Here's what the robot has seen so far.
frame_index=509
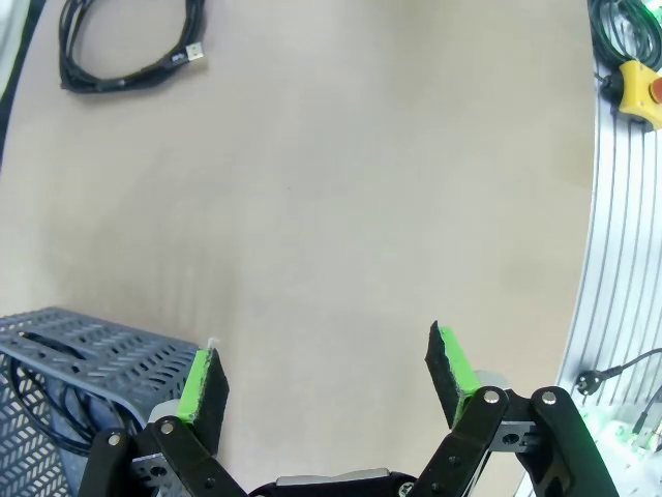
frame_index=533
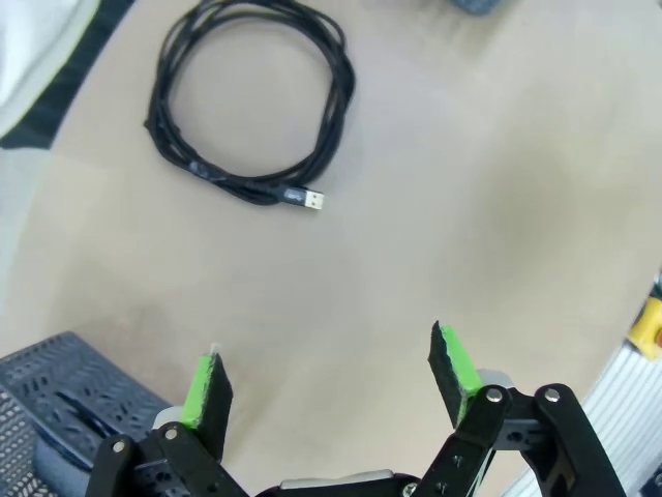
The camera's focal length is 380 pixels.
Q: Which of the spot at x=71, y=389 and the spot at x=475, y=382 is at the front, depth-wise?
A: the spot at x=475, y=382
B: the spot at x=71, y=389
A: A: the spot at x=475, y=382
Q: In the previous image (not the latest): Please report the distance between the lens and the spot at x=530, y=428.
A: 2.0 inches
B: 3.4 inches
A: B: 3.4 inches
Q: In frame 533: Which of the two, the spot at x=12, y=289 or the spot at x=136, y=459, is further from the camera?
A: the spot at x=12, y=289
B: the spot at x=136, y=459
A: A: the spot at x=12, y=289
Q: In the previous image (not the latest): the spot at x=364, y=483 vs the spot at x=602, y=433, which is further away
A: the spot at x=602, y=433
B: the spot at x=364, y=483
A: A: the spot at x=602, y=433
